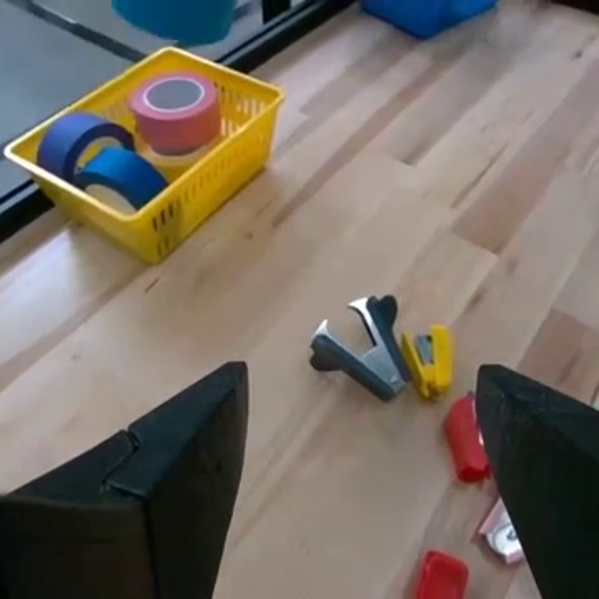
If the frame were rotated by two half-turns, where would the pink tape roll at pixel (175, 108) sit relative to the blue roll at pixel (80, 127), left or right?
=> right
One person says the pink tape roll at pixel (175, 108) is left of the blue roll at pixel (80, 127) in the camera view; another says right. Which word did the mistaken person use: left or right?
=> left
